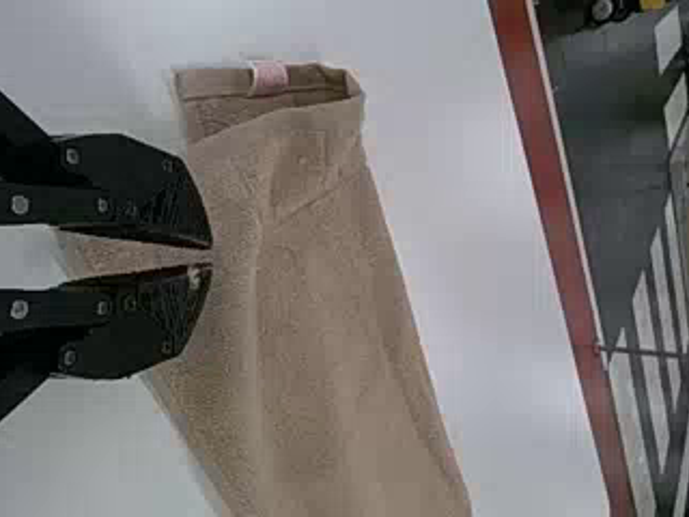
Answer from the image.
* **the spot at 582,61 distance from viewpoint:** 336cm
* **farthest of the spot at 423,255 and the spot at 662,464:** the spot at 662,464
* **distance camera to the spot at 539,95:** 272cm
